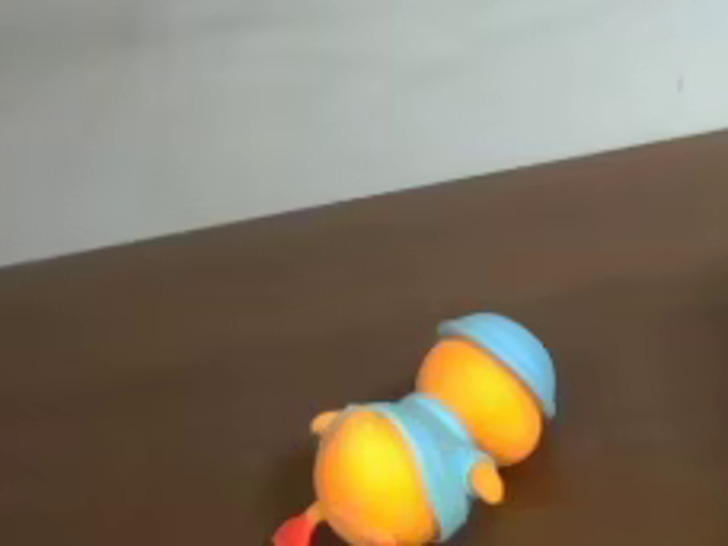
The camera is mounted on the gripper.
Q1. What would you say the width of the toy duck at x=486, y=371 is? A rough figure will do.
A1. 5 cm

